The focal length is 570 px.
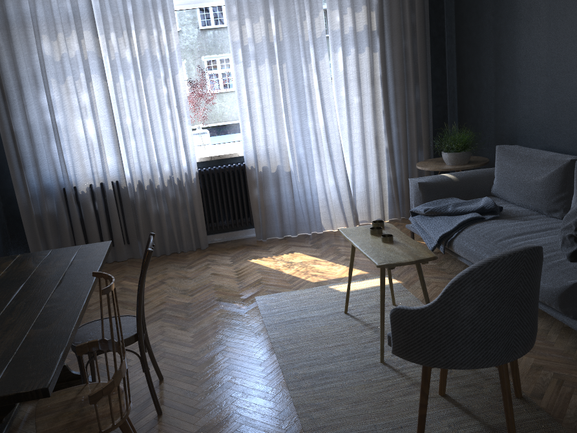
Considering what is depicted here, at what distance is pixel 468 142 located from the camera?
186 inches

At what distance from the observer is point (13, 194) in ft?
16.8

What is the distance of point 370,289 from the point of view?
3.94 m

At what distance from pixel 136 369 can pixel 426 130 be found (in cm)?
358

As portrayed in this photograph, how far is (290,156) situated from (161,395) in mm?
2942

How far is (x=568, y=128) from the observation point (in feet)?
13.1

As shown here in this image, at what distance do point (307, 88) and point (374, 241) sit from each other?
2.42 m

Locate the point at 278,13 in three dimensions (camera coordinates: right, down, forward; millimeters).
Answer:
(-85, -1745, 4996)

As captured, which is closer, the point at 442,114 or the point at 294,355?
the point at 294,355

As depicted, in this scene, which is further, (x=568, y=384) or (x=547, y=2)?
(x=547, y=2)

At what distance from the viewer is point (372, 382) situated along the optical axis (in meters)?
2.76

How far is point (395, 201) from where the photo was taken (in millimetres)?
5592

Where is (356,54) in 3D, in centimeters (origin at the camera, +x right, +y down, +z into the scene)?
(61, -145, 521)

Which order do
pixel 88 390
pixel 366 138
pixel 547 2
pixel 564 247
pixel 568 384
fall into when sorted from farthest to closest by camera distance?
pixel 366 138, pixel 547 2, pixel 564 247, pixel 568 384, pixel 88 390

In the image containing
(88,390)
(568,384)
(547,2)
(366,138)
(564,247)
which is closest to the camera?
(88,390)

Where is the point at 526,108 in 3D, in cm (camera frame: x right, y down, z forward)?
(180, -82, 443)

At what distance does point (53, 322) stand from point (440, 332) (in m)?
1.41

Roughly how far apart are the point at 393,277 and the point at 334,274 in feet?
1.48

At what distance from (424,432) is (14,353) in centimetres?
161

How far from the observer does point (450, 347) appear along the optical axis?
2113mm

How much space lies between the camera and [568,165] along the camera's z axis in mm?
3555

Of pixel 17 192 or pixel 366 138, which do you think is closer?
pixel 17 192

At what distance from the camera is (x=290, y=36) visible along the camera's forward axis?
5077mm
